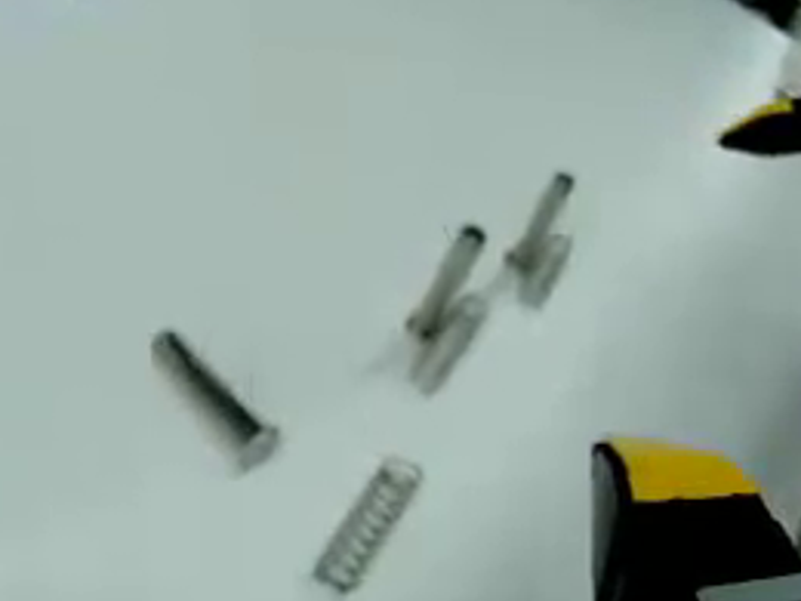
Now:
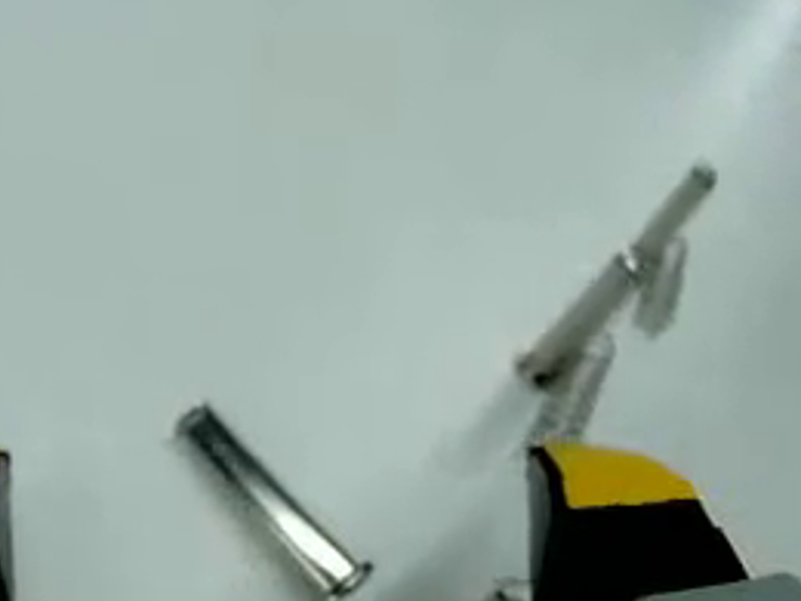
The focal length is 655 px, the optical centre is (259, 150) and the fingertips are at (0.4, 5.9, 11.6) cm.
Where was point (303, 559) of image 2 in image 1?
[236, 422]
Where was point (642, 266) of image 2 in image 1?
[528, 254]
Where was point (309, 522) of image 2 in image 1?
[244, 405]
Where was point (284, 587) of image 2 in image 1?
[219, 448]
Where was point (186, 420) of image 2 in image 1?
[156, 338]
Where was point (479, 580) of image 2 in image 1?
[367, 459]
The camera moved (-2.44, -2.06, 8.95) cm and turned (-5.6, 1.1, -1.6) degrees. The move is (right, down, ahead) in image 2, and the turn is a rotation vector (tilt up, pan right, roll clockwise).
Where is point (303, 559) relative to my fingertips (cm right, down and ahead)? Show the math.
In image 1: (236, 422)
Lens distortion: too large to triangulate
Estimated depth ≈ 12.9 cm
Right of the camera ≈ 1.0 cm
Down from the camera ≈ 9.4 cm
Offset = (right, down, depth) - fingertips = (1.0, 9.4, 12.9) - (0.4, 5.9, 11.6) = (0.6, 3.5, 1.3) cm
Between the fingers? no
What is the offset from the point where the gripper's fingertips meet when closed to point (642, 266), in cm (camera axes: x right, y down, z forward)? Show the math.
In image 1: (528, 254)
Lens distortion: too large to triangulate
Estimated depth ≈ 23.2 cm
Right of the camera ≈ 15.6 cm
Down from the camera ≈ 4.7 cm
Offset = (right, down, depth) - fingertips = (15.6, 4.7, 23.2) - (0.4, 5.9, 11.6) = (15.2, -1.2, 11.6) cm
Between the fingers? no
